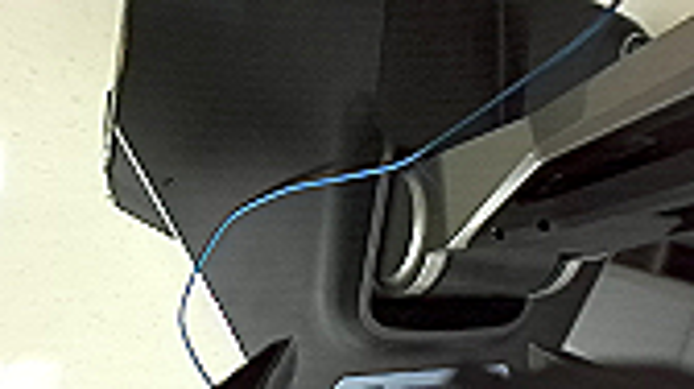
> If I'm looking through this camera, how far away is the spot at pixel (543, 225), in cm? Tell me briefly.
The distance between the lens and the spot at pixel (543, 225) is 23.0 cm.
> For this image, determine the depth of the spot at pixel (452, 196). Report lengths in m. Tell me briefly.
Measured from the camera, the spot at pixel (452, 196) is 0.277 m away.
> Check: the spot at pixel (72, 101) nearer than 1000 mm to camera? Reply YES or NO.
YES.
